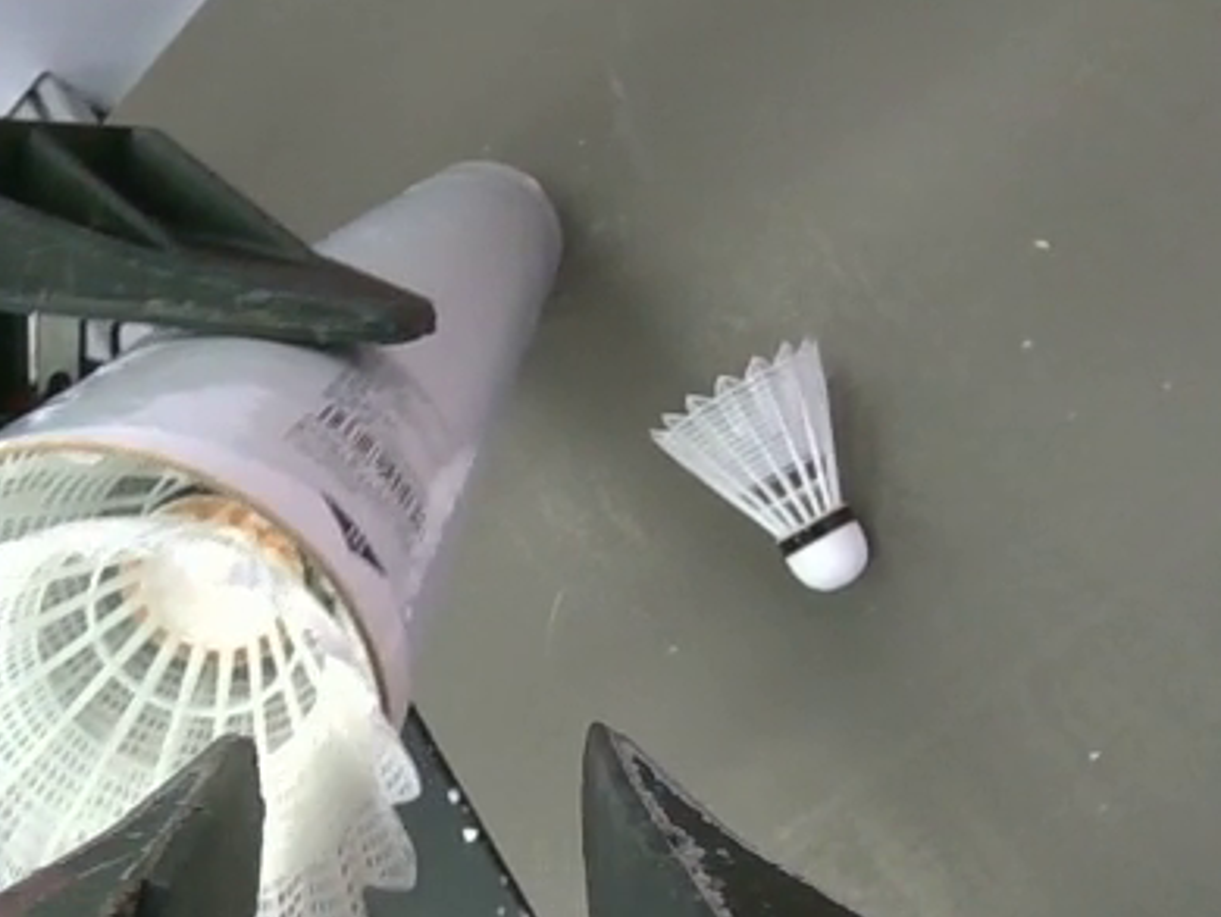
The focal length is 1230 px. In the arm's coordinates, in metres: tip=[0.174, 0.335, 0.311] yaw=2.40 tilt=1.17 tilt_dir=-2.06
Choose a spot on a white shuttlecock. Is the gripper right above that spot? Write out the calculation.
White shuttlecock: pixel (756, 439)
Where the gripper would land: (423, 755)
Error right in the image ~ -0.023 m, after correcting for the viewing angle (in raw pixels, the point is right of the landing spot)
Error up in the image ~ 0.124 m
Image right, in the arm's axes = (cos(yaw), sin(yaw)) = (cos(2.40), sin(2.40)) = (-0.737, 0.675)
Image up, in the arm's axes = (-sin(yaw), cos(yaw)) = (-0.675, -0.737)
Move = error right * image right + error up * image up = -0.023 * (-0.737, 0.675) + 0.124 * (-0.675, -0.737) = (-0.067, -0.107) m
Target = tip + move = (0.174, 0.335) + (-0.067, -0.107) = (0.107, 0.228) m
Length of the move = sqrt((-0.067)**2 + (-0.107)**2) = 0.126 m
Lined up (within 0.02 m)? 0.126 >= 0.02, so no
